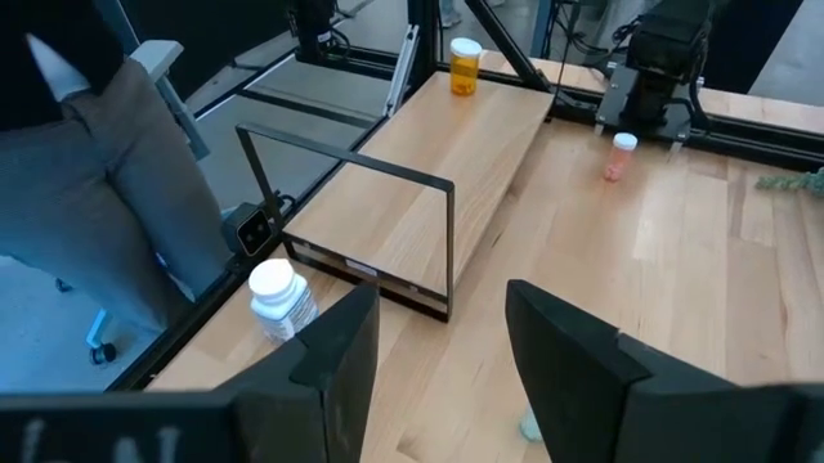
Input: For someone facing the camera, would it be right to tell them the white round bottle cap at pixel [273, 274] is on their right compared to the orange white-capped bottle at pixel [625, 142]?
Output: Yes
Input: From the camera's view, which of left or right makes the statement 'the white round bottle cap at pixel [273, 274] lies to the ___ of the orange white-capped bottle at pixel [625, 142]' untrue?
Output: Right
